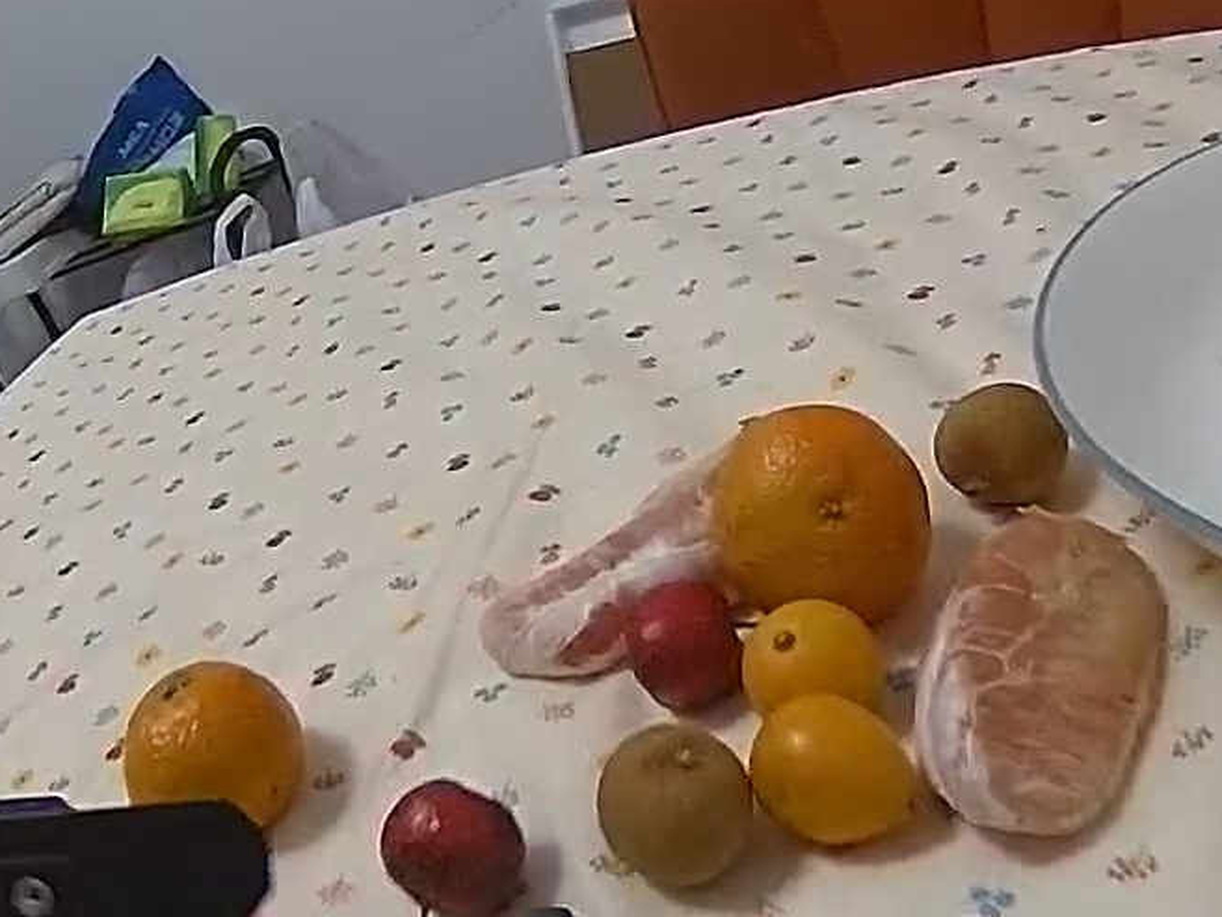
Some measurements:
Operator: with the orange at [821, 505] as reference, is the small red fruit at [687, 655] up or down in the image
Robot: down
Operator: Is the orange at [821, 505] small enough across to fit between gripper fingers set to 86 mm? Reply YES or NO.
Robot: YES
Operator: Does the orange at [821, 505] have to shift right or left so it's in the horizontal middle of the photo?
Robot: left
